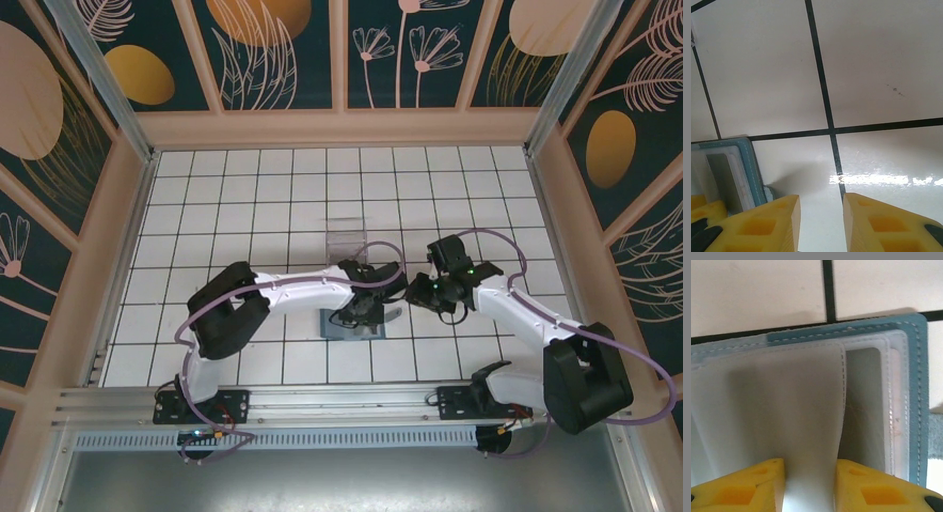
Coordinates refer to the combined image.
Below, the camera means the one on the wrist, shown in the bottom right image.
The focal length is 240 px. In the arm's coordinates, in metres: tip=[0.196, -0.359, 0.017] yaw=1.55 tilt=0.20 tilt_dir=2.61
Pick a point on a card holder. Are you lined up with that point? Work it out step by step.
Card holder: at (919, 387)
Spot straight below the gripper: (808, 470)
Offset right in the picture ≈ 0.042 m
Offset up in the picture ≈ 0.031 m
Picture right, in the arm's axes = (cos(yaw), sin(yaw)) = (cos(1.55), sin(1.55)) = (0.021, 1.000)
Picture up, in the arm's axes = (-sin(yaw), cos(yaw)) = (-1.000, 0.021)
Move = offset right × picture right + offset up × picture up = 0.042 × (0.021, 1.000) + 0.031 × (-1.000, 0.021) = (-0.030, 0.043) m
Goal = tip + move = (0.196, -0.359) + (-0.030, 0.043) = (0.166, -0.316) m
Length of the move = √((-0.030)² + 0.043²) = 0.052 m
Lined up (within 0.02 m)? 0.052 ≥ 0.02, so no
